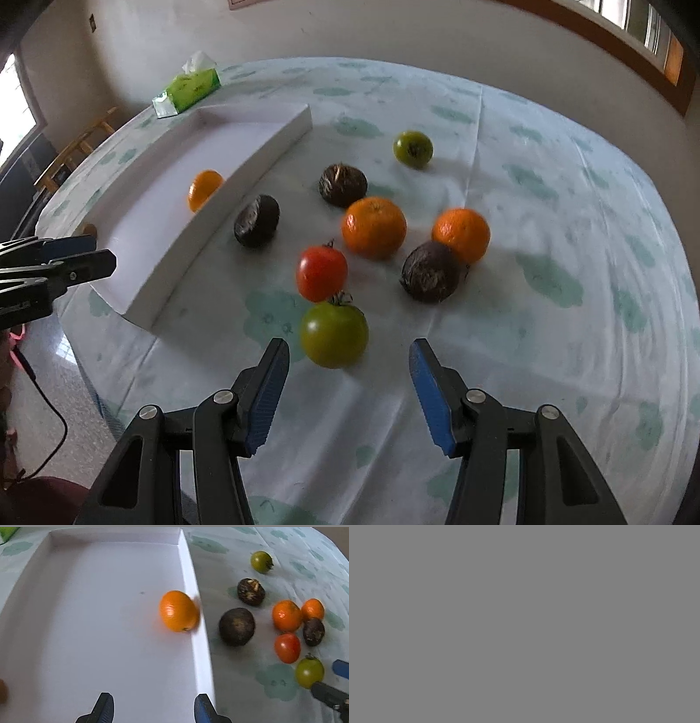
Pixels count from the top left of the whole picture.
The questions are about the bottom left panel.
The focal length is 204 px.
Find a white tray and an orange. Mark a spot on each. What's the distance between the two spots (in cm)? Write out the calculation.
White tray: at (202, 652), depth: about 17.7 cm
Orange: at (178, 610), depth: about 18.2 cm
Difference across the image: about 4.3 cm
Depth difference = 18.2 - 17.7 = 0.5 cm
Straight-line distance = sqrt(difference across the image^2 + depth difference^2) = sqrt(4.3^2 + 0.5^2) = 4.3 cm
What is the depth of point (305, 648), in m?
0.213
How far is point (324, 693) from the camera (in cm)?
14.0
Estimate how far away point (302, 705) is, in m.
0.175
